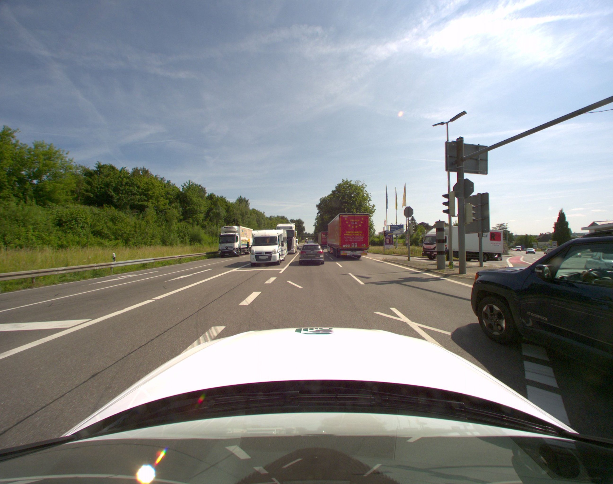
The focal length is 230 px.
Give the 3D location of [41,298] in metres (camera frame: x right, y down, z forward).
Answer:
(-9.35, 1.97, 7.96)

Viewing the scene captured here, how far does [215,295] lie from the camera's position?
22.7ft

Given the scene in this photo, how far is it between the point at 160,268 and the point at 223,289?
1386cm

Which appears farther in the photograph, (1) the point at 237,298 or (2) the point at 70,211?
(2) the point at 70,211

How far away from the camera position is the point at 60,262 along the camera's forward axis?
48.0 ft

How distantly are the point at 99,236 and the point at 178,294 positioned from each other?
3315 cm

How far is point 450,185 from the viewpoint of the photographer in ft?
44.2

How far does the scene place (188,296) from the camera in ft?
23.2

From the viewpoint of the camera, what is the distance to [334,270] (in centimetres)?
1283

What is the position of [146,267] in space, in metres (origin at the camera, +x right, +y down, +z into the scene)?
(-12.85, 2.04, 17.88)

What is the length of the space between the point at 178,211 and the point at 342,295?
164 ft

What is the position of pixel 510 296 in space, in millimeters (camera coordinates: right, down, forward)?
(2719, 746, 3123)

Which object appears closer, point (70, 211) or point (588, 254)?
point (588, 254)

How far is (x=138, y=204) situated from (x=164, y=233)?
6.30 m

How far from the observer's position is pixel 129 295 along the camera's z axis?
300 inches

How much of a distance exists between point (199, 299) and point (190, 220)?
48068 millimetres

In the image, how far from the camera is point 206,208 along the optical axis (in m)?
62.1

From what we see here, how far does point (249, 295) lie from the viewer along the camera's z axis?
22.6 ft

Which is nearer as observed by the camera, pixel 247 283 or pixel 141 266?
pixel 247 283

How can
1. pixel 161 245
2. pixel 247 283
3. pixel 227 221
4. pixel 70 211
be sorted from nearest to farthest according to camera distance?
pixel 247 283
pixel 70 211
pixel 161 245
pixel 227 221

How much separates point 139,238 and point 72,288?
30.9 metres

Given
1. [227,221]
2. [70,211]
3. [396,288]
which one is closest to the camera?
[396,288]

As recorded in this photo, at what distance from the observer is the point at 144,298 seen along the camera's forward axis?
7003 mm
